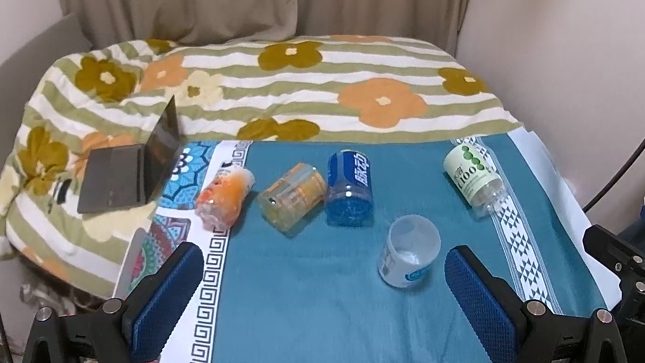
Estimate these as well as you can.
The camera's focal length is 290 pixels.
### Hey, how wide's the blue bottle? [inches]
2.2 inches

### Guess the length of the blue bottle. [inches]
4.2 inches

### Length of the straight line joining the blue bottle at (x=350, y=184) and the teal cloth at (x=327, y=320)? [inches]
6.7 inches

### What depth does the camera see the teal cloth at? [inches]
11.6 inches

